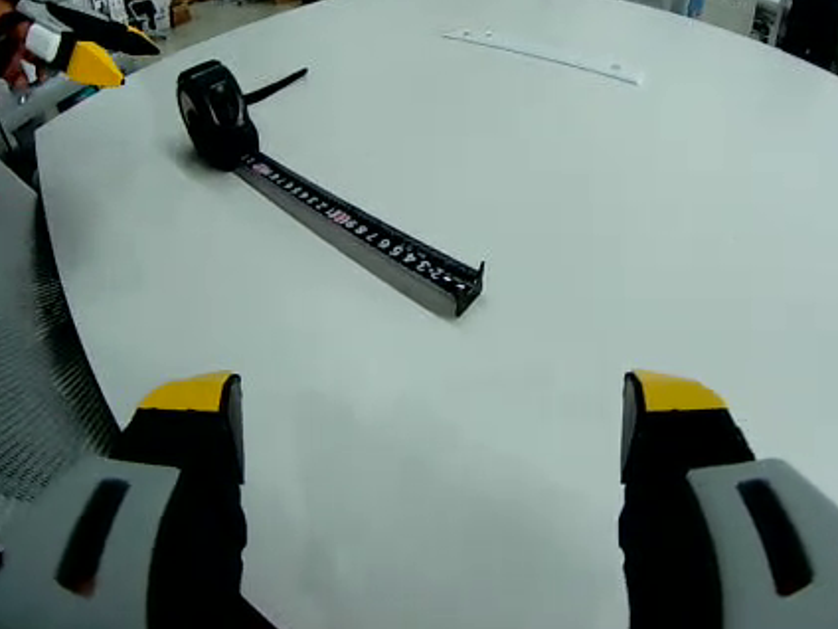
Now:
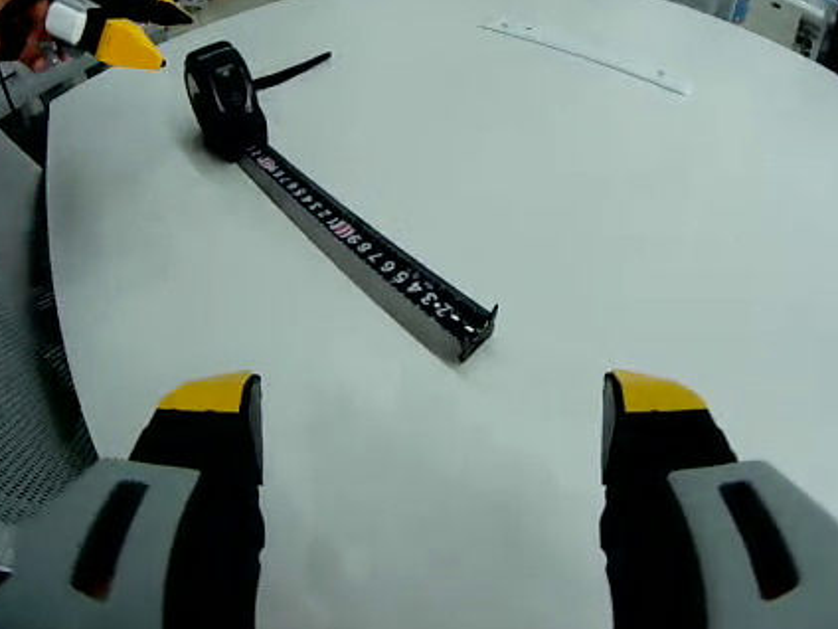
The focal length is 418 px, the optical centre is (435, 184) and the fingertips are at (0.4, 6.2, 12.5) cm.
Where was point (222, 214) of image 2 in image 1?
[219, 219]
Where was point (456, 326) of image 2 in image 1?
[450, 285]
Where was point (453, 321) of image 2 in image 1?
[446, 281]
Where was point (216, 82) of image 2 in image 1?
[211, 97]
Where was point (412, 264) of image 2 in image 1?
[404, 239]
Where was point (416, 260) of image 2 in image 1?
[407, 235]
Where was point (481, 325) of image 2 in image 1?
[472, 282]
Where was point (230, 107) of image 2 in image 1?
[224, 121]
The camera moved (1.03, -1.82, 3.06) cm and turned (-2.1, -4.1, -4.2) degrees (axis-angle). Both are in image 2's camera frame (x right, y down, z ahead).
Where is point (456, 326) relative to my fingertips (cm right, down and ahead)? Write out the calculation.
In image 1: (450, 285)
Lens distortion: small
Without the rotation = (450, 285) rotated by (2.1, 4.1, 4.2) degrees = (473, 271)
Parallax in y = 271 - 326 = -55 px
Pixels from centre = 271 - 184 = 87 px
Depth = (focal length * move down - pixels from centre * move ahead) / parallax = (418 * (-1.82) - 87 * 3.06) / (-55) = (-760.76 - 266.22) / (-55) = -1026.98 / (-55) = 18.7 cm
Right of the camera: about 1.0 cm
Down from the camera: about 6.6 cm
From the fingertips = (right, down, depth) - fingertips = (1.0, 6.6, 18.7) - (0.4, 6.2, 12.5) = (0.6, 0.4, 6.2) cm
If I closed now, would that point be between the fingertips? no
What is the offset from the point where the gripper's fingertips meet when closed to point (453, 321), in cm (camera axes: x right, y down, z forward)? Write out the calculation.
In image 1: (446, 281)
Lens distortion: small
Without the rotation = (446, 281) rotated by (2.1, 4.1, 4.2) degrees = (469, 267)
Parallax in y = 267 - 321 = -54 px
Pixels from centre = 267 - 184 = 83 px
Depth = (focal length * move down - pixels from centre * move ahead) / parallax = (418 * (-1.82) - 83 * 3.06) / (-54) = (-760.76 - 253.98) / (-54) = -1014.74 / (-54) = 18.8 cm
Right of the camera: about 0.9 cm
Down from the camera: about 6.4 cm
From the fingertips = (right, down, depth) - fingertips = (0.9, 6.4, 18.8) - (0.4, 6.2, 12.5) = (0.5, 0.2, 6.3) cm
If I closed now, would that point be between the fingertips? no
